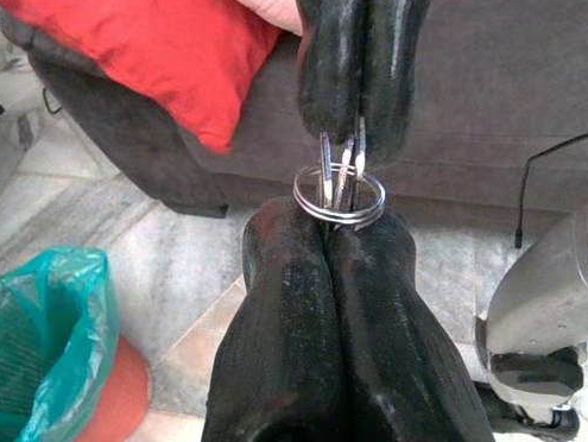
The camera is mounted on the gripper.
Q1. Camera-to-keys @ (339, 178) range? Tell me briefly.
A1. Maybe 0.090 m.

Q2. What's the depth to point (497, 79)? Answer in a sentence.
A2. The camera is 0.600 m from point (497, 79).

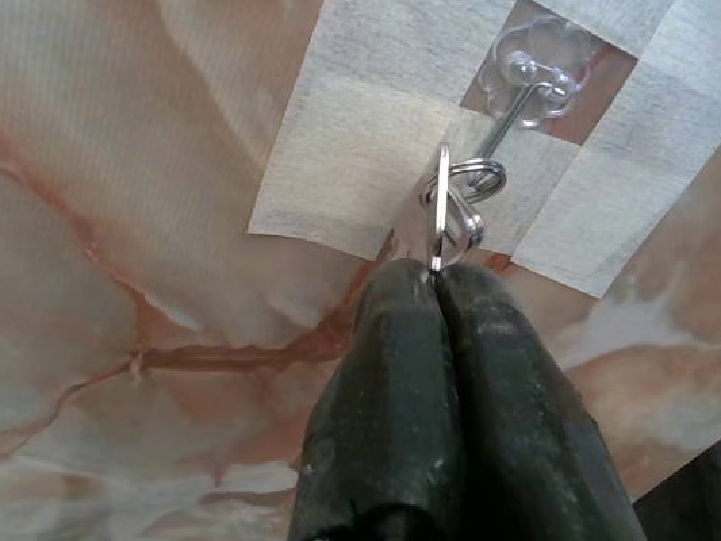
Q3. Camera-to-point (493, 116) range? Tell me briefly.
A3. Maybe 0.130 m.

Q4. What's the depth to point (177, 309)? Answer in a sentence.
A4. The camera is 0.163 m from point (177, 309).

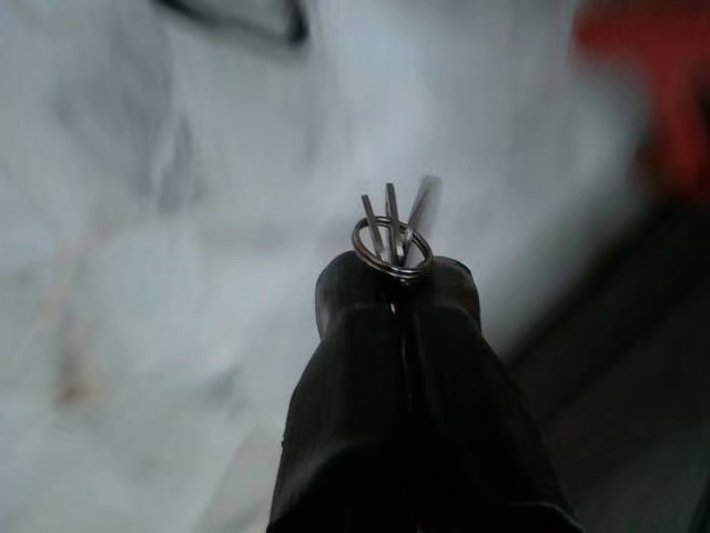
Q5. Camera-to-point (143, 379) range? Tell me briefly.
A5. Maybe 0.787 m.

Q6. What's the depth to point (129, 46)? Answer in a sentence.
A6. The camera is 0.531 m from point (129, 46).

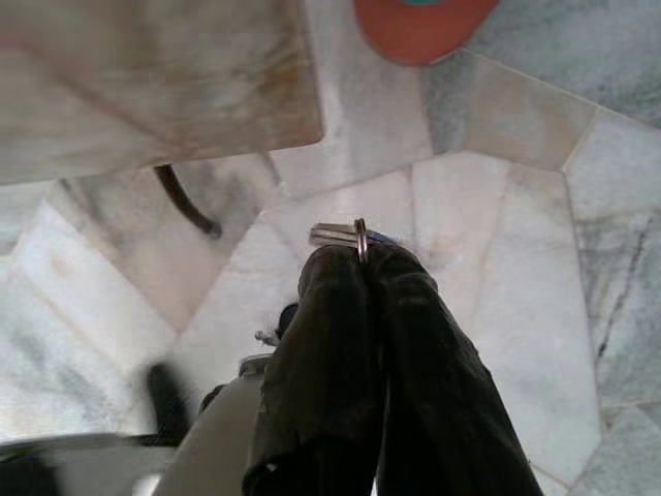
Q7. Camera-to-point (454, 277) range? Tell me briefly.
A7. Maybe 0.658 m.

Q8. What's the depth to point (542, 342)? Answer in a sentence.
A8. The camera is 0.651 m from point (542, 342).

